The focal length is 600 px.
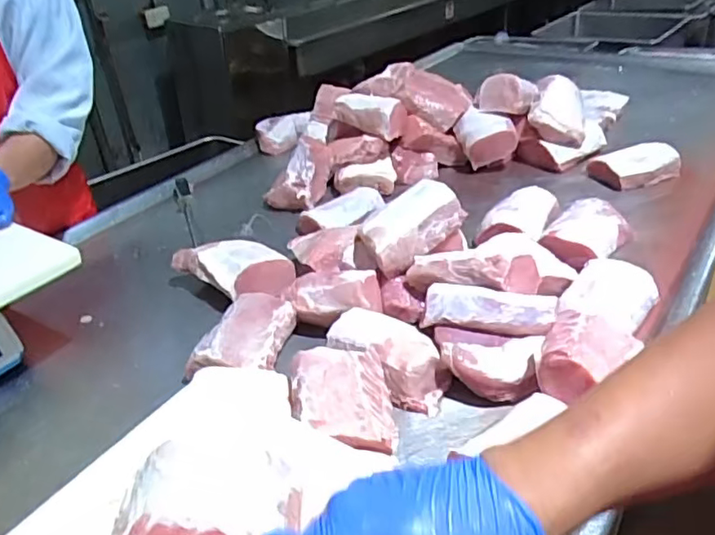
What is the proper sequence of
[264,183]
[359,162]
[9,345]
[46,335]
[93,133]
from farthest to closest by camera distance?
[93,133] → [264,183] → [359,162] → [46,335] → [9,345]

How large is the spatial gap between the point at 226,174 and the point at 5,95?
54.9 cm

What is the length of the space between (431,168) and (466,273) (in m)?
0.603

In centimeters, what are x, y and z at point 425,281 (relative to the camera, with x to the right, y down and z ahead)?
(10.1, 2.1, 89.1)

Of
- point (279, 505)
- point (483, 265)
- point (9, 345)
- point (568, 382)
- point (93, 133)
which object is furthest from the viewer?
point (93, 133)

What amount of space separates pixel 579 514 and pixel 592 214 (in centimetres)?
83.3

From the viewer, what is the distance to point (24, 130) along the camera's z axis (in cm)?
105.9

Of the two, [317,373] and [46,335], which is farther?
[46,335]

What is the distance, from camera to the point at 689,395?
314mm

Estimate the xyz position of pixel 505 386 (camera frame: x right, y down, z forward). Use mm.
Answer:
(183, 146, 739)

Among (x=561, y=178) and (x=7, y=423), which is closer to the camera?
(x=7, y=423)

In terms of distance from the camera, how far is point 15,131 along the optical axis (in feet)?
3.471

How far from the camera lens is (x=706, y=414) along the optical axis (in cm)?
30.6

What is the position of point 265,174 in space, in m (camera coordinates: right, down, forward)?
(-0.236, -0.238, 1.538)

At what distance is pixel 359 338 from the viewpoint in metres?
0.819

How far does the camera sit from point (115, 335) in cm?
103.7

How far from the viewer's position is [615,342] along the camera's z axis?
29.47 inches

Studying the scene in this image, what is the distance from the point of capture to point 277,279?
1.002 m

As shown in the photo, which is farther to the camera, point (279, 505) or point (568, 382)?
point (568, 382)

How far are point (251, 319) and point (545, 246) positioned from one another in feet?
1.614

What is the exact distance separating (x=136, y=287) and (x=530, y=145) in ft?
3.024

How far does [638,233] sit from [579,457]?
88.1cm

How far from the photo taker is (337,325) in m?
0.850
